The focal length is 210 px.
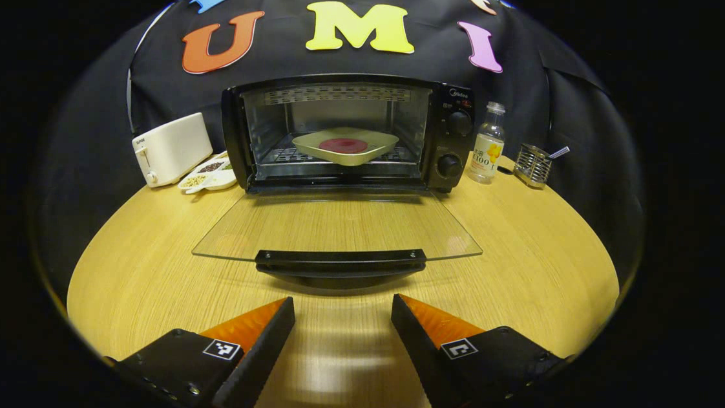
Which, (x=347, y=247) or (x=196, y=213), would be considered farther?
(x=196, y=213)

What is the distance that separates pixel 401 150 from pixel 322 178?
14.8 cm

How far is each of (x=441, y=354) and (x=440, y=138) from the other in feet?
0.849

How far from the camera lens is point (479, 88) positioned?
525mm

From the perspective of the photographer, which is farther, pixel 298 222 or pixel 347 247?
pixel 298 222

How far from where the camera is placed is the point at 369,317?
147mm

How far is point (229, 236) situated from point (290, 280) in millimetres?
130

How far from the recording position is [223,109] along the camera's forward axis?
7.71 inches

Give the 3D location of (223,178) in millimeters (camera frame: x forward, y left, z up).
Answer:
(315, 254, 57)

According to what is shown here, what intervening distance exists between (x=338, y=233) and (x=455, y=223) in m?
0.156

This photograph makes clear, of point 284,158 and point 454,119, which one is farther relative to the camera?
point 284,158

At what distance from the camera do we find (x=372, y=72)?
484mm

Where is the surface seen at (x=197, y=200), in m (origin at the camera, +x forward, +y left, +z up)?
(0.277, 0.287, 0.011)

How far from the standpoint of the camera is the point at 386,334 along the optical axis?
0.132m

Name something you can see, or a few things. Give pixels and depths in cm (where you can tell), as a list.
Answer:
- round pale wooden table [528, 262]
- oven [348, 132]: 37.7 cm
- handle [340, 258]: 14.7 cm

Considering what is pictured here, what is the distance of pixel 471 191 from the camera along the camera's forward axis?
0.332 meters

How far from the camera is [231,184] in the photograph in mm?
314

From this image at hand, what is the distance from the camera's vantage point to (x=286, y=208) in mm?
272
